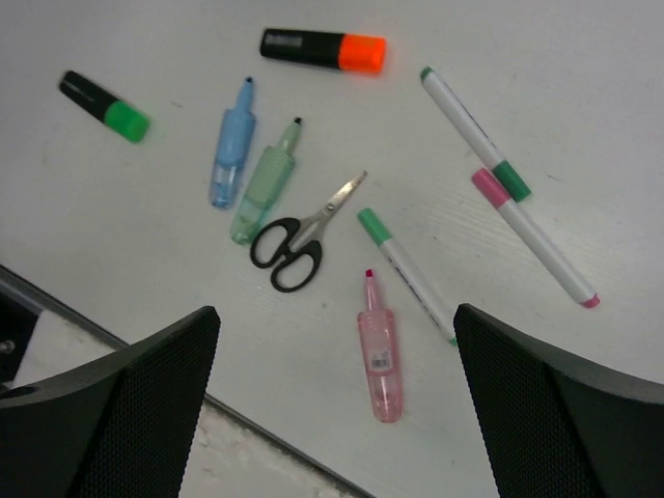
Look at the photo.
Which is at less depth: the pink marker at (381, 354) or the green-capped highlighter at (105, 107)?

the pink marker

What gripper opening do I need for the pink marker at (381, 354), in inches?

roughly 1.1 in

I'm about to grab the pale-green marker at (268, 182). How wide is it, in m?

roughly 0.028 m

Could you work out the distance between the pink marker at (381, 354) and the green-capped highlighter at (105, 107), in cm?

roughly 32.5 cm

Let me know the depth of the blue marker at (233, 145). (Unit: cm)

roughly 33.6 cm

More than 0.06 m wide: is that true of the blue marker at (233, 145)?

no

